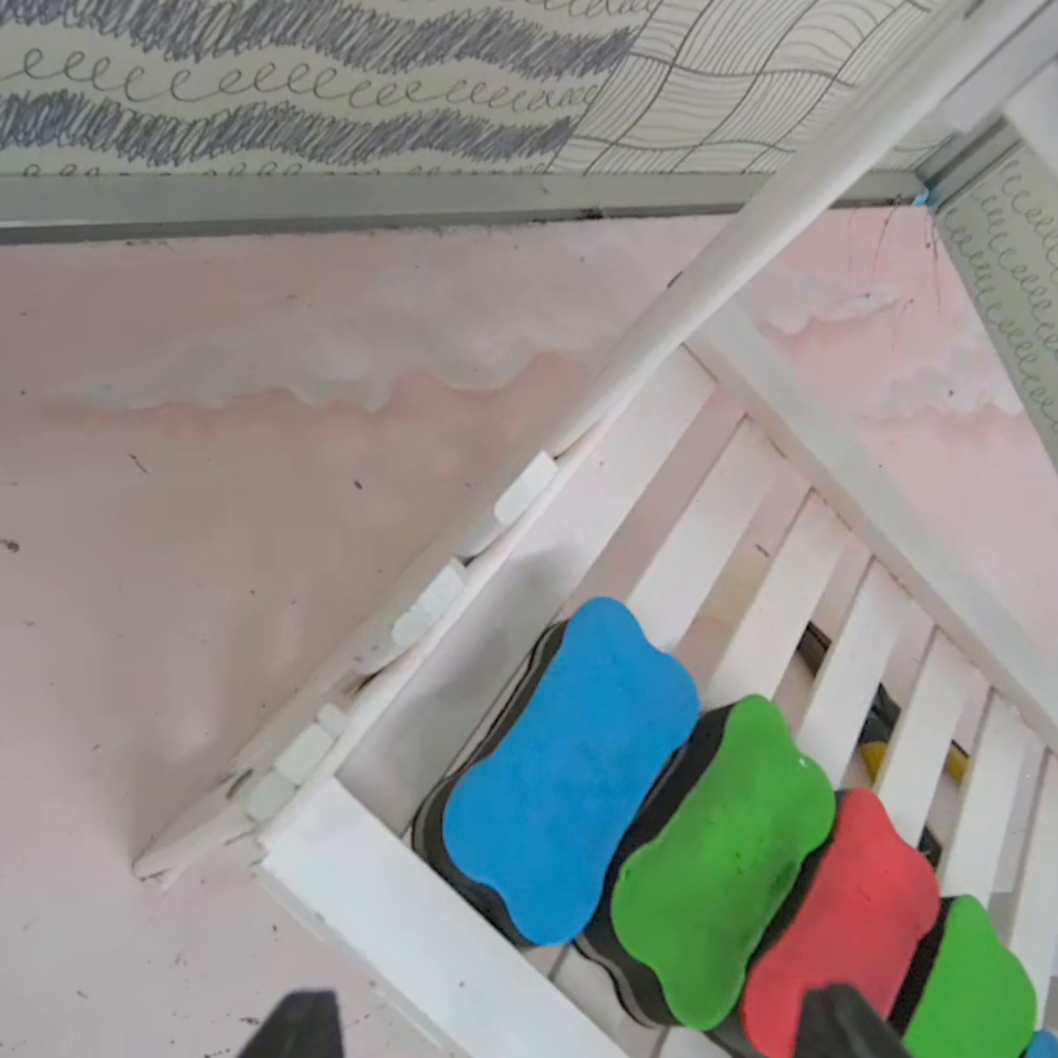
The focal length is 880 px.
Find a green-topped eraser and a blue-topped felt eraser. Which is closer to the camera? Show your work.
Green-topped eraser: at (738, 808), depth ≈ 20.9 cm
Blue-topped felt eraser: at (521, 825), depth ≈ 18.4 cm
Depths: 18.4 < 20.9
Closer to the camera: blue-topped felt eraser
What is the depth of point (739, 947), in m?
0.200
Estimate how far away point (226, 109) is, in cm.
35.7
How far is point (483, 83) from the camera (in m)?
0.404
